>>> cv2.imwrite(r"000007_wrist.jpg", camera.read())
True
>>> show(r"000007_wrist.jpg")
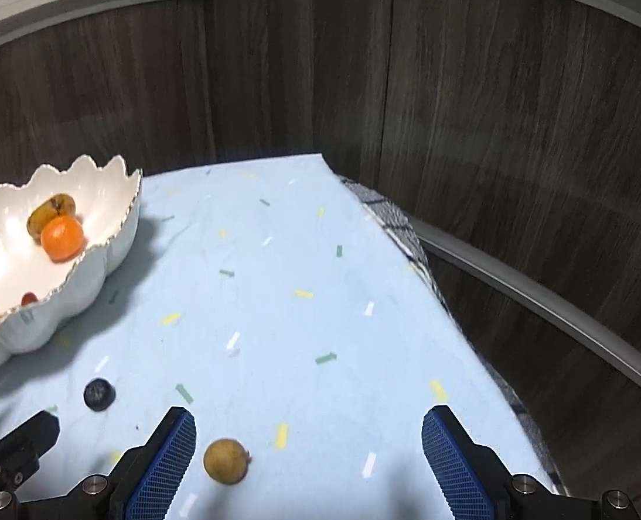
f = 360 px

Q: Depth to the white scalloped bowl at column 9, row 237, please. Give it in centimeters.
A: 30.1
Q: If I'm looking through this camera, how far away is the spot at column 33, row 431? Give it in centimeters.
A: 10.0
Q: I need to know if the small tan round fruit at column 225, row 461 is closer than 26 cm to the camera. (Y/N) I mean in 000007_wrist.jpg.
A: Y
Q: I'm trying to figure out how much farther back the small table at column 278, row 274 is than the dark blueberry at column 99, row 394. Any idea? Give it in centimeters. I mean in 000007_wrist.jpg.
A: 10.2
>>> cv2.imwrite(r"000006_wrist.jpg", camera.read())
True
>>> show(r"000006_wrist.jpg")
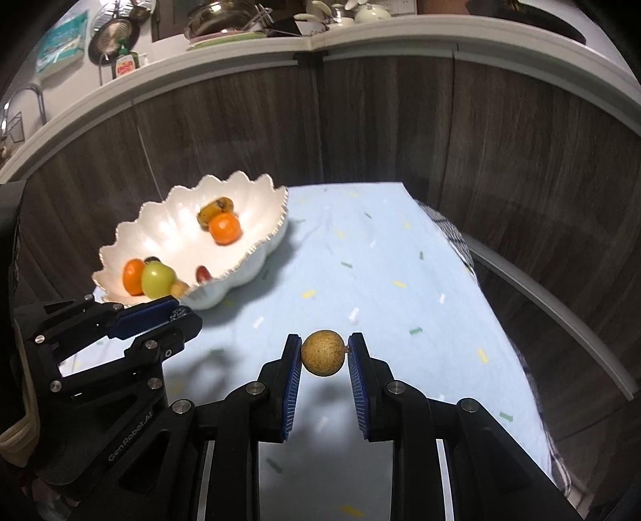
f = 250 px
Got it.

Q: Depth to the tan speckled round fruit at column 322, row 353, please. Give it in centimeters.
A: 10.6
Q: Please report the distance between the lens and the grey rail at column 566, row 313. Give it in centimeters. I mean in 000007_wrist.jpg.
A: 34.1
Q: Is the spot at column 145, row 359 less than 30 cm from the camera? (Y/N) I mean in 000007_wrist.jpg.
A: Y
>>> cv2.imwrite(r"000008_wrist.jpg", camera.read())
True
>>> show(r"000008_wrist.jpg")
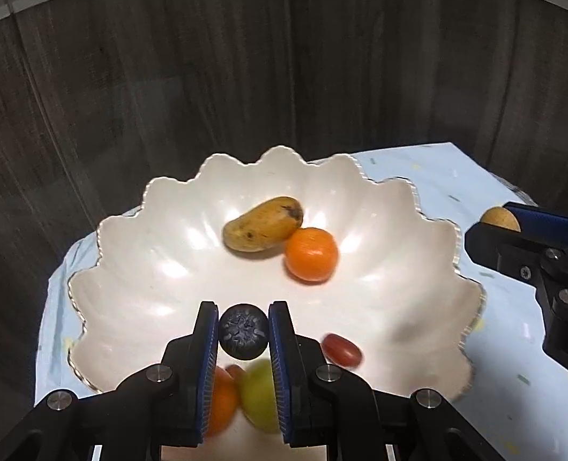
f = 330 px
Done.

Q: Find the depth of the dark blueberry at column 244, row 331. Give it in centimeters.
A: 11.4
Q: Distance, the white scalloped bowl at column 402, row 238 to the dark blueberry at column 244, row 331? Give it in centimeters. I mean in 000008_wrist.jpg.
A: 19.5
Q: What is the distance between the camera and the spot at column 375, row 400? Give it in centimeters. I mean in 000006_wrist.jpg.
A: 7.3
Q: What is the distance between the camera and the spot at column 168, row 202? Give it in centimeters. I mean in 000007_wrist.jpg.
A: 37.8
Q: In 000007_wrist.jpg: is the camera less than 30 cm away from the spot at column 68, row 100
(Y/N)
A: N
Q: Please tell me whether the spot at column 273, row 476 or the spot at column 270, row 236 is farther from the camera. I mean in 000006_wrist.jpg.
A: spot at column 270, row 236
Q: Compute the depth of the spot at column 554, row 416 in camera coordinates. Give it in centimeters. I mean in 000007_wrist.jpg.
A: 39.4
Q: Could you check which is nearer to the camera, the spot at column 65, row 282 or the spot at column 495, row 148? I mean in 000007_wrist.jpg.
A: spot at column 65, row 282
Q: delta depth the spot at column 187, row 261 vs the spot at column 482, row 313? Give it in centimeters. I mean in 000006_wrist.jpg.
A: 9.6
